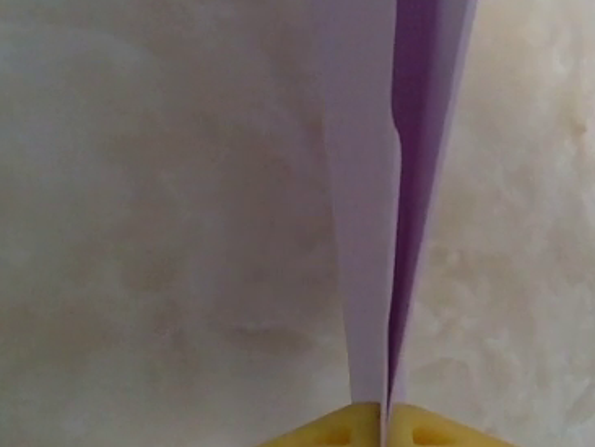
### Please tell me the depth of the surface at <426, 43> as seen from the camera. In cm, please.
approx. 7.5 cm

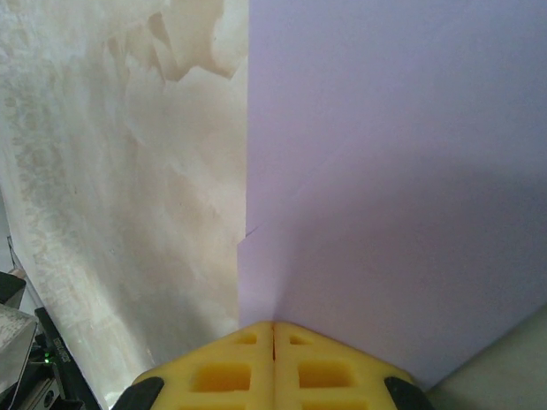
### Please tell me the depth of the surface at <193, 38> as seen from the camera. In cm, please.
approx. 9.5 cm

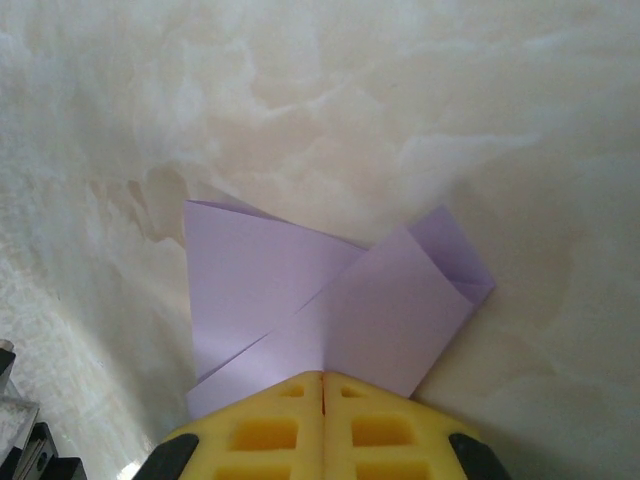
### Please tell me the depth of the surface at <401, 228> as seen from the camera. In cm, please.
approx. 7.1 cm

